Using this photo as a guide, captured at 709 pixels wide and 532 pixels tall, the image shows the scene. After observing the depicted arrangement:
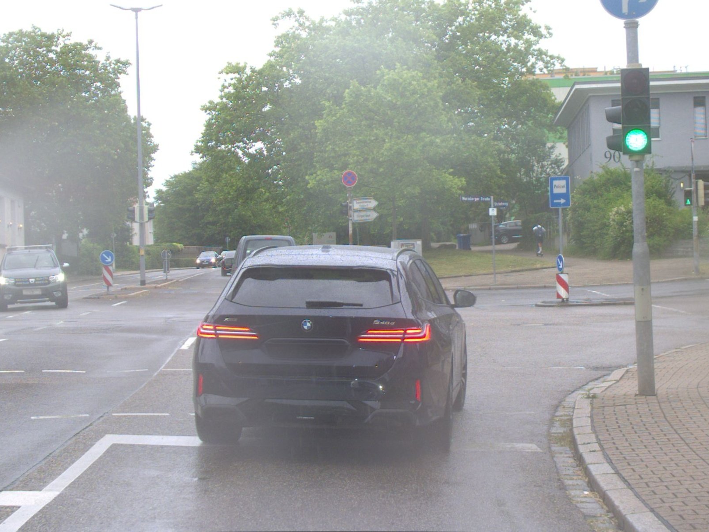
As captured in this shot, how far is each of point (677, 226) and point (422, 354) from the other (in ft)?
178

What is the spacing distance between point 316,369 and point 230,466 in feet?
2.90

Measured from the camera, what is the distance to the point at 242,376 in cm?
1007

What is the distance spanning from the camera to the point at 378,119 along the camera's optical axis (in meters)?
62.8

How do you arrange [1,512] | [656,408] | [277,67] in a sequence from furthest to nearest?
[277,67]
[656,408]
[1,512]

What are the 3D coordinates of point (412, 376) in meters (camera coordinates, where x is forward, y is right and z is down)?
(10.03, 0.38, 0.72)

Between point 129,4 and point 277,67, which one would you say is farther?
point 277,67

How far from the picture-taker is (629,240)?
63.7m

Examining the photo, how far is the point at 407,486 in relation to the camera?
393 inches

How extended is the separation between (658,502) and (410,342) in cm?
211

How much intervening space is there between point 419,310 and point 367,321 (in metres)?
0.36

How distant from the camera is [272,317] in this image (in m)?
10.1

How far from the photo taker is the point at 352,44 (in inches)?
2923

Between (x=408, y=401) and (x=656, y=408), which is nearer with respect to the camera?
(x=408, y=401)

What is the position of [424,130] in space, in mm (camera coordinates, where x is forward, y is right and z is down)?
(63299, 2912, -5618)

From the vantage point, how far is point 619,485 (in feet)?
30.9

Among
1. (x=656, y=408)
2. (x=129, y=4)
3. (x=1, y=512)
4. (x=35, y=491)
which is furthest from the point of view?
(x=129, y=4)

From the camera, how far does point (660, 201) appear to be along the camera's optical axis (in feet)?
206

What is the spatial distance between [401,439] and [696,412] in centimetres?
358

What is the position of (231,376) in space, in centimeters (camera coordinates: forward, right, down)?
(1012, -82, 73)

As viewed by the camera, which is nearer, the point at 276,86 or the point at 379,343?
the point at 379,343

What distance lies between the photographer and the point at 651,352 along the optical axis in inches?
829

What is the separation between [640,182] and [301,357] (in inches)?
2380
